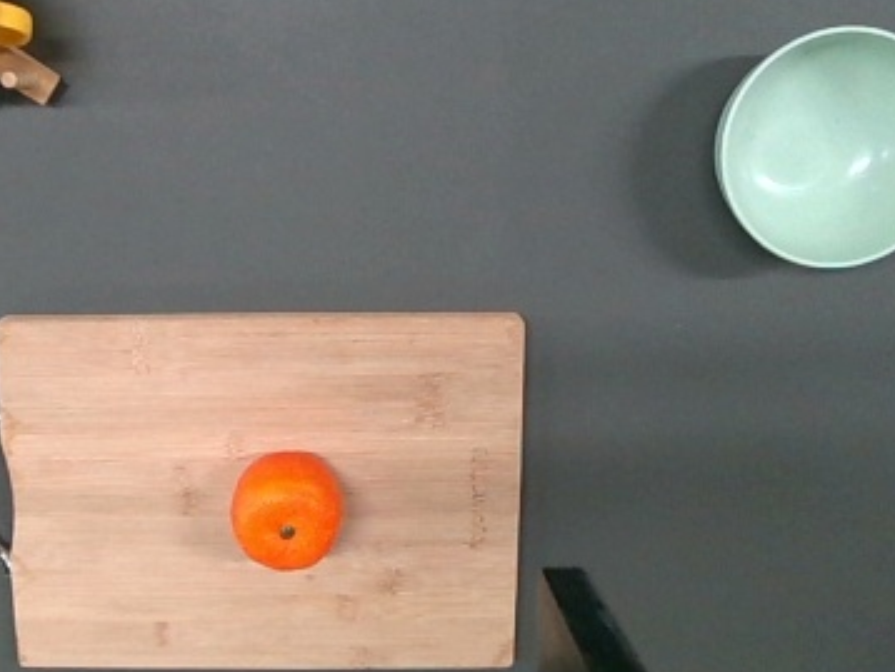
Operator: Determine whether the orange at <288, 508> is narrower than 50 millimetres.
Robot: No
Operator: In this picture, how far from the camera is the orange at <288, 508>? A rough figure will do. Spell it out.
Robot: Five hundred sixty-one millimetres
